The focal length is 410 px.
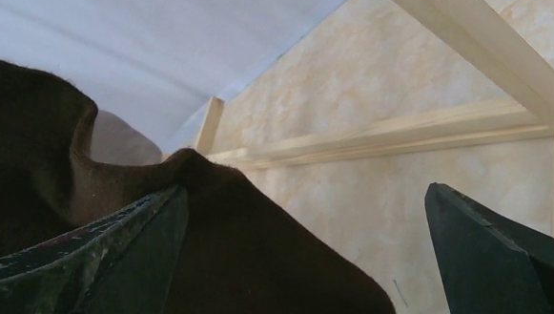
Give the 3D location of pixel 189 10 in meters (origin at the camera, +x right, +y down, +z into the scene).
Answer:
(-0.127, -0.214, 0.609)

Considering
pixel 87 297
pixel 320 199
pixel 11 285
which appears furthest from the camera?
pixel 320 199

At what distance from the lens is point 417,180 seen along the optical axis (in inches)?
12.97

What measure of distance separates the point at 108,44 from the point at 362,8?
1.409ft

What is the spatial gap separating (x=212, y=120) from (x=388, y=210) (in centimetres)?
45.6

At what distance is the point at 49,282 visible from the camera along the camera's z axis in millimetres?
76

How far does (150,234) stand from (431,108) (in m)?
0.286

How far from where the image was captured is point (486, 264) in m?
0.095

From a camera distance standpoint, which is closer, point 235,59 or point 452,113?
point 452,113

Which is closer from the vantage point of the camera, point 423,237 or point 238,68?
point 423,237

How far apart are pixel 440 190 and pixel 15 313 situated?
114 mm

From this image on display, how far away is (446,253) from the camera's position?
0.408ft

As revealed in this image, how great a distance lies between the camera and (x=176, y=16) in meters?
0.622

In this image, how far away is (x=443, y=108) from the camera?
0.329 metres

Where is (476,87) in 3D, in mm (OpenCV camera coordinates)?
(158, -55, 309)

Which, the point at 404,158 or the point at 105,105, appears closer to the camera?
the point at 404,158

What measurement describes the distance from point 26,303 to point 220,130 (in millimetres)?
663

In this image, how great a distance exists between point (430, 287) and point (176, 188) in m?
0.219

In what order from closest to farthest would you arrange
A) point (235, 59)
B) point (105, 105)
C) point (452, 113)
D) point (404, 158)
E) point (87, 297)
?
point (87, 297) → point (452, 113) → point (404, 158) → point (235, 59) → point (105, 105)

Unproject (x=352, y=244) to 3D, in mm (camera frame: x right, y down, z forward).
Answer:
(68, 78, 367)

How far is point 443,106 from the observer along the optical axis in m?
0.330

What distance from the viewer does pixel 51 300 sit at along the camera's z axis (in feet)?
0.250

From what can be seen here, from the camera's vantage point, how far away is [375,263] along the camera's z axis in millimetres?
338
